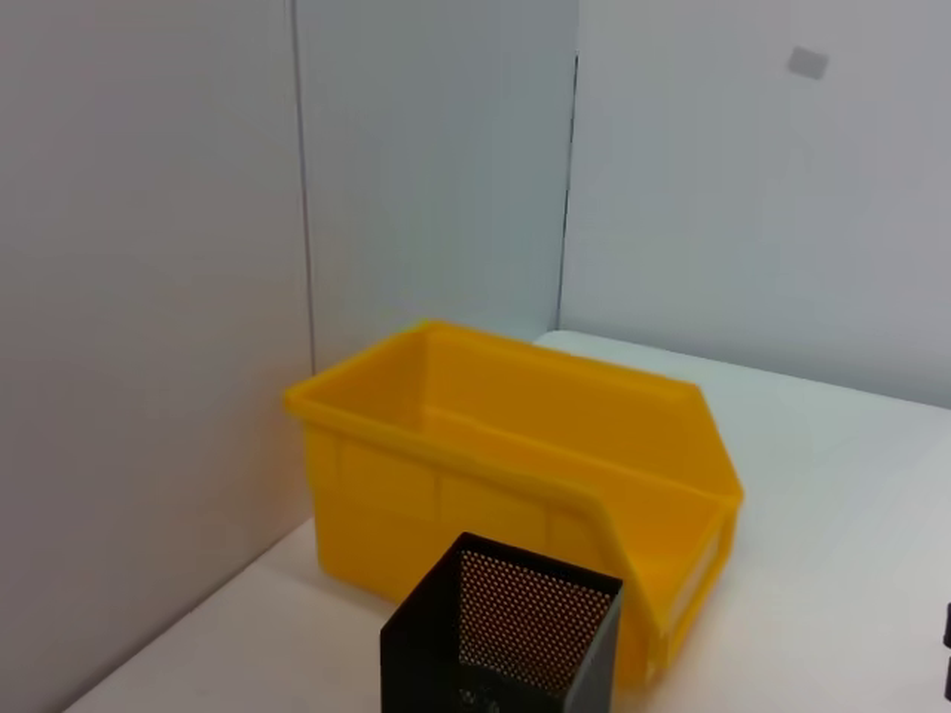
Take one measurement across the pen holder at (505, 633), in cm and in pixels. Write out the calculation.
Physical span ≈ 8.9 cm
Edge pixels: (387, 623), (620, 623)
Span in pixels = 620 − 387 = 233 px
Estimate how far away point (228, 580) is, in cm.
52.6
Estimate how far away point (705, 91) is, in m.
0.782
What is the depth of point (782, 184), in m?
0.784
